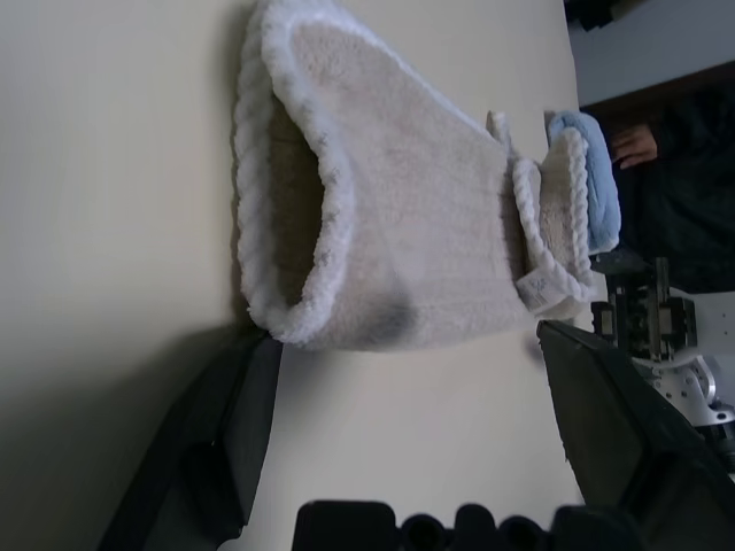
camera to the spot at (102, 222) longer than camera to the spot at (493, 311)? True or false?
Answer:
false
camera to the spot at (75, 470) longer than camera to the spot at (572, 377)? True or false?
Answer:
false
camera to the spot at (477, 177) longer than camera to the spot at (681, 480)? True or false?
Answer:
true
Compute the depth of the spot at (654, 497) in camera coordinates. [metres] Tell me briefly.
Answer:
Looks like 0.074 m.
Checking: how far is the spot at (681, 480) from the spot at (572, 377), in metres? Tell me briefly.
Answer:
That's roughly 0.034 m.
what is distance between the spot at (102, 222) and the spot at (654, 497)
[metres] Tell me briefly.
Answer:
Best guess: 0.109 m.
